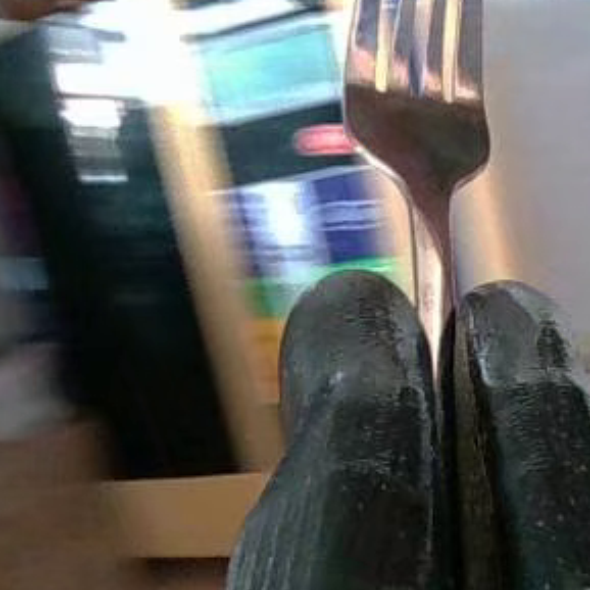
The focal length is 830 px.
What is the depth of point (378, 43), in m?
0.137
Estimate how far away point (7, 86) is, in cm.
38.3
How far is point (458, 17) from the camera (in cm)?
13.8
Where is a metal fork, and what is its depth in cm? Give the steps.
Pixel: (413, 117)
Opposite edges: (346, 122), (484, 116)
Size in the image = √((484 − 346)² + (122 − 116)²) = 138 px
Physical size ≈ 2.2 cm
Distance = focal length × physical size ÷ size in the image = 830 × 2.2 ÷ 138 = 13.2 cm
